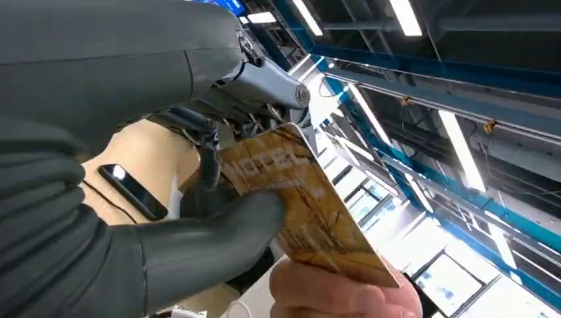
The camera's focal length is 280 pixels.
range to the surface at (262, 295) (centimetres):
39.8
